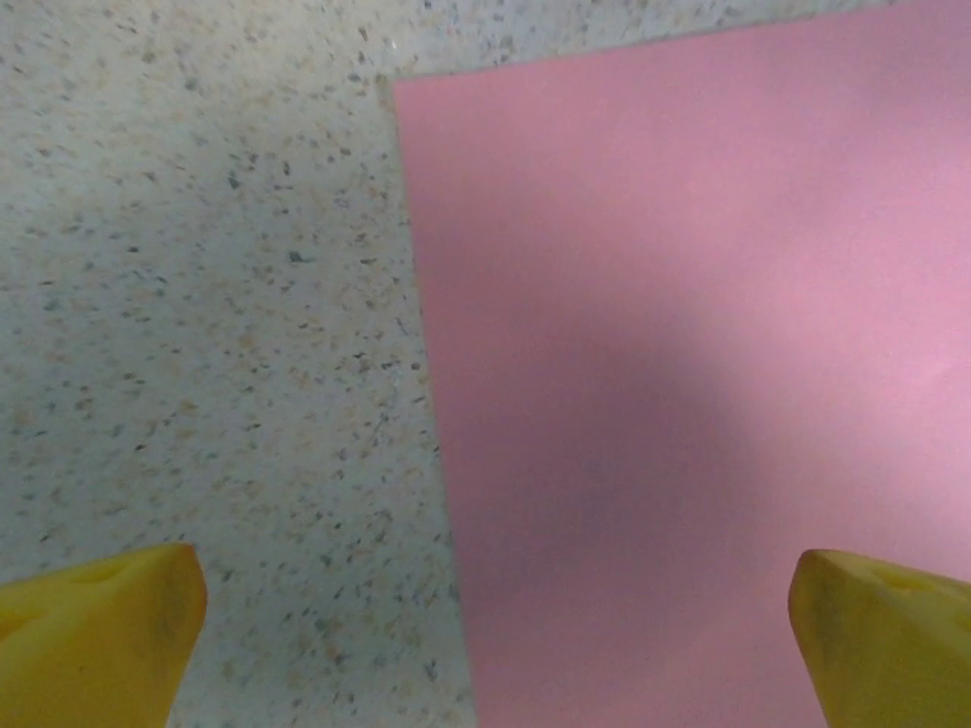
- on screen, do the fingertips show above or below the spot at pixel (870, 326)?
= below
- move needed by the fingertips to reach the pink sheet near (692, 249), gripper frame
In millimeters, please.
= 54 to the right, then 27 up, then 93 forward
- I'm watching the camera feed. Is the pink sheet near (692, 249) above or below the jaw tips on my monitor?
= above
